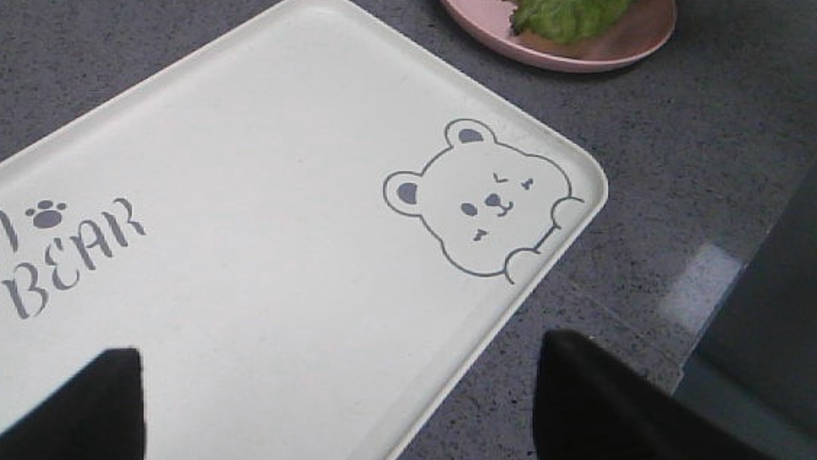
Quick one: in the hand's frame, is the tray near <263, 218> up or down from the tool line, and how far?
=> 0.089 metres down
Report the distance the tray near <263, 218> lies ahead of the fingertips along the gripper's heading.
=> roughly 0.287 metres
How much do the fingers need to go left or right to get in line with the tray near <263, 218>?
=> 0.038 metres to the left
